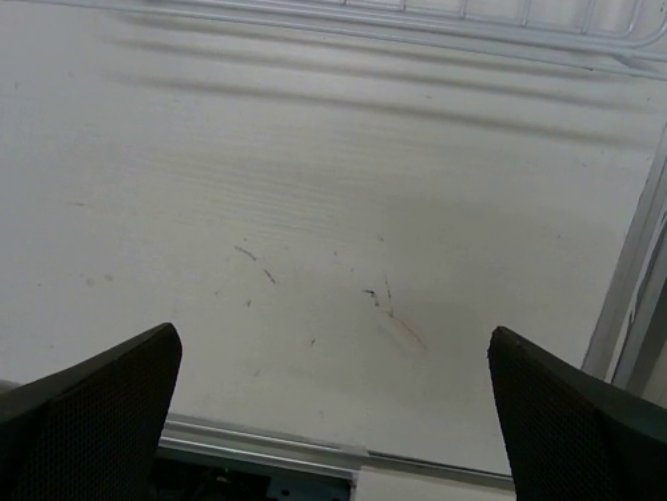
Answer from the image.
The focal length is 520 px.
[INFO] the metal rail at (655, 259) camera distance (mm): 311
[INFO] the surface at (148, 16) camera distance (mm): 306
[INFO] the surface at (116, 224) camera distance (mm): 353
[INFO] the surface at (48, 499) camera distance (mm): 86
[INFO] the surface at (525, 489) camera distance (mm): 112
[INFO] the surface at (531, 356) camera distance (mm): 114
